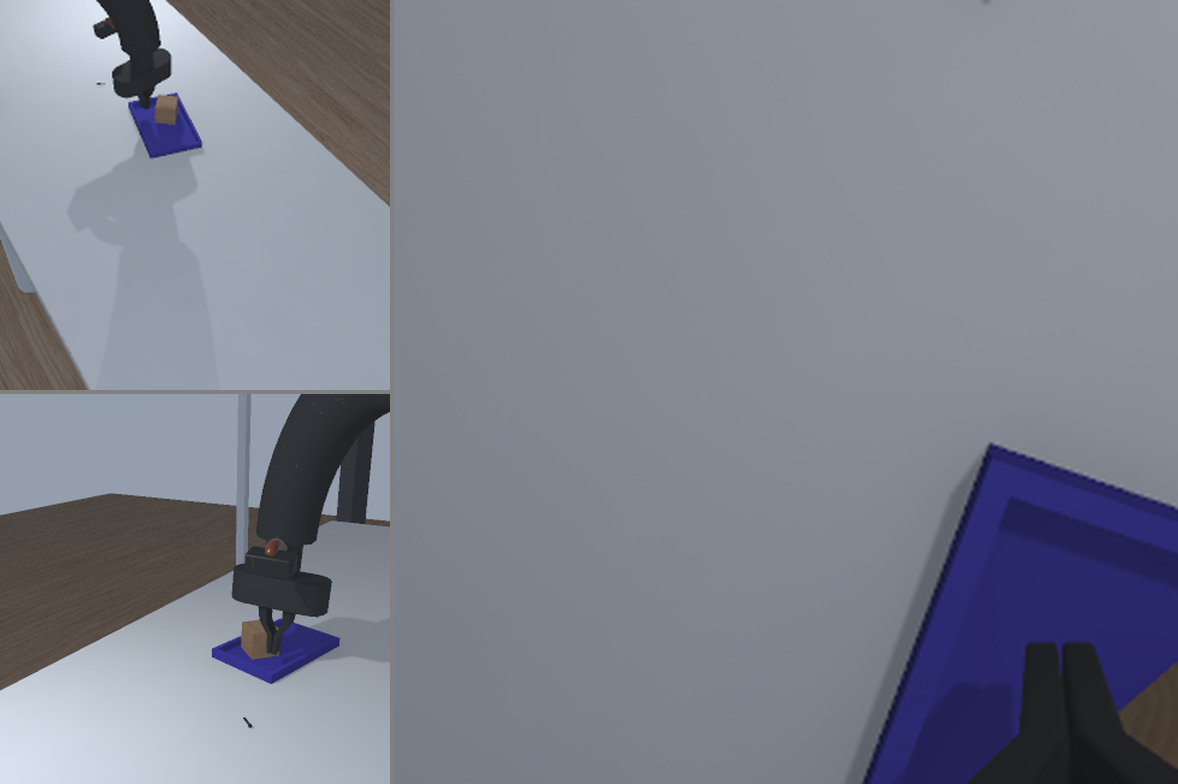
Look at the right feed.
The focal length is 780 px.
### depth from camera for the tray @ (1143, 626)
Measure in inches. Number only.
6

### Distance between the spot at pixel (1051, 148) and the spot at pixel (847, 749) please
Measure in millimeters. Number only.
144

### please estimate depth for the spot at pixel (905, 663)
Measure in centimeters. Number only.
18

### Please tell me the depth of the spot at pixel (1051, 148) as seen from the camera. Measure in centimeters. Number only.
15

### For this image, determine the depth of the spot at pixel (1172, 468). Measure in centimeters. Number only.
16

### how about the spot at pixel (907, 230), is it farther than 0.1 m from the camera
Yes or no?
Yes.

